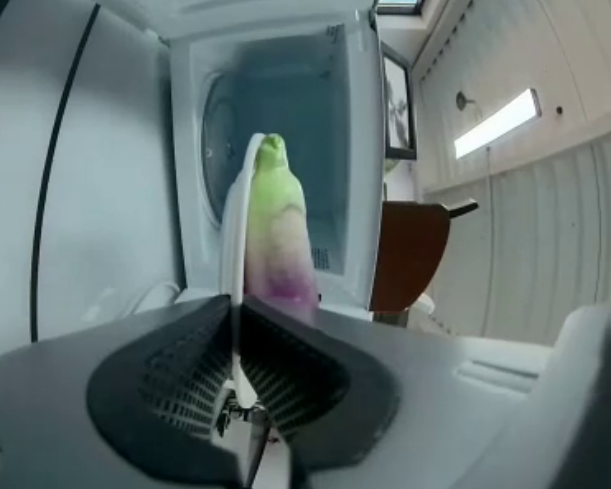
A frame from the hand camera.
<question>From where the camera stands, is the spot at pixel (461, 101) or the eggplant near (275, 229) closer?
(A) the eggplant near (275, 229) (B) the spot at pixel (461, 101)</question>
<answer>A</answer>
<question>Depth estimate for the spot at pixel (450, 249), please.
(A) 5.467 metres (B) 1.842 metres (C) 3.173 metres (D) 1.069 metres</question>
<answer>C</answer>
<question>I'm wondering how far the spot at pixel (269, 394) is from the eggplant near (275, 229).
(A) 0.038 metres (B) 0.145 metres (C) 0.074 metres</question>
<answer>C</answer>
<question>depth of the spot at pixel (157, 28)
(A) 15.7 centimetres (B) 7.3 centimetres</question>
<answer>A</answer>
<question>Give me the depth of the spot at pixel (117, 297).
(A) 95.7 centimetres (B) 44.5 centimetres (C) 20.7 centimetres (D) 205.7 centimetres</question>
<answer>C</answer>
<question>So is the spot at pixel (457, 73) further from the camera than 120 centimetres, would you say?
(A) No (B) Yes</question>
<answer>B</answer>
